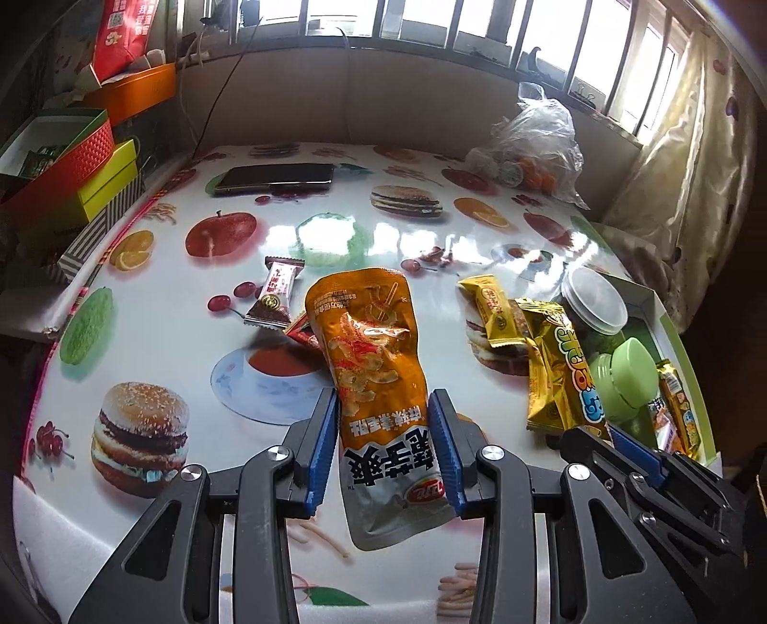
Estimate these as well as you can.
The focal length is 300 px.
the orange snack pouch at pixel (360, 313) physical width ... 3.5 cm
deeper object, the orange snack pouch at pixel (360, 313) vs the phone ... the phone
